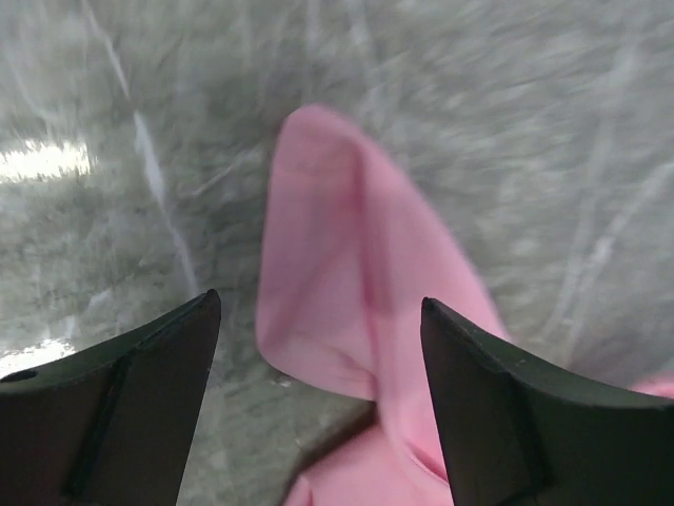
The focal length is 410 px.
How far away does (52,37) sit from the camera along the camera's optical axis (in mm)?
131

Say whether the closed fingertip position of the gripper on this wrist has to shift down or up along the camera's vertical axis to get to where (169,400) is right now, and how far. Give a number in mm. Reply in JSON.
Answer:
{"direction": "down", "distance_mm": 20}

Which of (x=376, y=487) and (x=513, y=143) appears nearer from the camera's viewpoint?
(x=376, y=487)

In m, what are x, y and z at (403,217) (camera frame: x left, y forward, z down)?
(-0.032, 0.193, -0.018)

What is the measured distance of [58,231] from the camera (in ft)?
0.470

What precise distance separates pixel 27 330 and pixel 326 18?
0.538ft

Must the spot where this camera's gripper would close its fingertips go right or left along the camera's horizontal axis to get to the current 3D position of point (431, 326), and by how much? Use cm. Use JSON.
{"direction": "right", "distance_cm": 3.7}

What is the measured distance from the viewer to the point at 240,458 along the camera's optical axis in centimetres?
19.5

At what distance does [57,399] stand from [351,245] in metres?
0.140

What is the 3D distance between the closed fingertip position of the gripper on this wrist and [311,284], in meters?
0.042

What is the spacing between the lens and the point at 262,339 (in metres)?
0.186

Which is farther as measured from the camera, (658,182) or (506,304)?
(658,182)

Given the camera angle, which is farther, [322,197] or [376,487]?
[376,487]

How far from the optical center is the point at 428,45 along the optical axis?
0.188 meters

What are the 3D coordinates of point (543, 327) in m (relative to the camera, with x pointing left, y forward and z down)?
(-0.138, 0.271, 0.047)

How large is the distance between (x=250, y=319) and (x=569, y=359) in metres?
0.237

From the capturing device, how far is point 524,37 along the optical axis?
211 mm

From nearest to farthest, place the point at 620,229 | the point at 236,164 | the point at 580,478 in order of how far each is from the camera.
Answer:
the point at 580,478 < the point at 236,164 < the point at 620,229

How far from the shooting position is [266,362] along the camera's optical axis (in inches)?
7.47

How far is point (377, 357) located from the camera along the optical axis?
0.665 feet

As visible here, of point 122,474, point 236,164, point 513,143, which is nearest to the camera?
point 122,474

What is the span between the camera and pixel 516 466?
0.232ft

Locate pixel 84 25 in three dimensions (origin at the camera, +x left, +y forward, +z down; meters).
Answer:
(0.082, 0.133, -0.075)

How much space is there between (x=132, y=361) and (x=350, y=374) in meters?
0.140

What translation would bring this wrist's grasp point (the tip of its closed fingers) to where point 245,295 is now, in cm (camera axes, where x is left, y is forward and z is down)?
(3.3, 2.9, 0.0)

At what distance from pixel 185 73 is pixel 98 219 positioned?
0.062 metres

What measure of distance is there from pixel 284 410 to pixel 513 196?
0.169 meters
